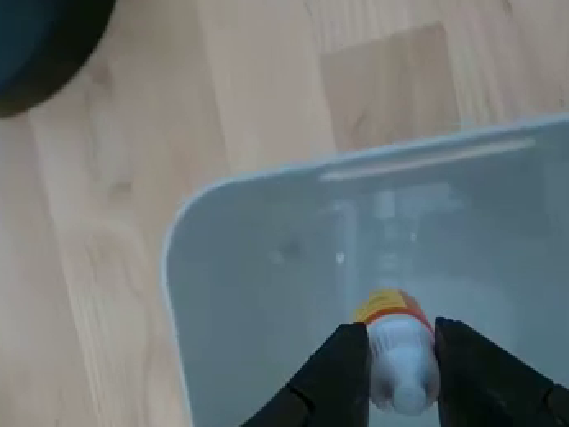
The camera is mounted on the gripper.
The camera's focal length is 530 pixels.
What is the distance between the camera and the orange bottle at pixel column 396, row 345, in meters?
approx. 0.095 meters
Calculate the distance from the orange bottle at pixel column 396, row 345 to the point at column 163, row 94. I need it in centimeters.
approx. 16.9 centimeters
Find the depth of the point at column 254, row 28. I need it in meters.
approx. 0.213 meters
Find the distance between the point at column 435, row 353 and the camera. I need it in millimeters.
approx. 95 millimeters
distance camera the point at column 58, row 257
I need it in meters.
approx. 0.256 meters
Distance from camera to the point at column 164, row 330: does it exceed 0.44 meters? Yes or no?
no
